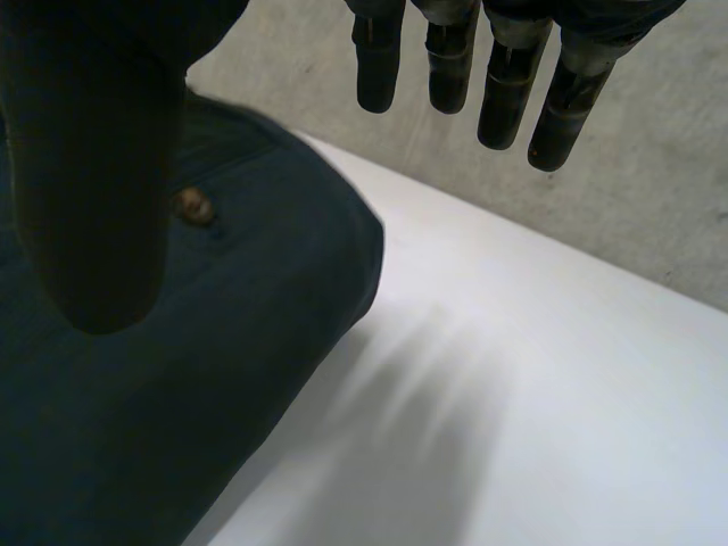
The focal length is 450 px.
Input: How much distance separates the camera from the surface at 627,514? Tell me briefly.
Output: Around 29.1 cm.
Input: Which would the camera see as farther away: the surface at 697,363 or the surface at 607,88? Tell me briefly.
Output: Farther: the surface at 607,88
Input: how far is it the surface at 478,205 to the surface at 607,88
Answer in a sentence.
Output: My estimate is 22.0 cm.
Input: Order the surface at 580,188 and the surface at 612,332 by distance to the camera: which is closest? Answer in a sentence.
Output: That's the surface at 612,332.
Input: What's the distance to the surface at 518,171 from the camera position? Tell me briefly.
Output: Maybe 63.2 cm.
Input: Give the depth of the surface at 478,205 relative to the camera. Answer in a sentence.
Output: It's roughly 67.3 cm from the lens.
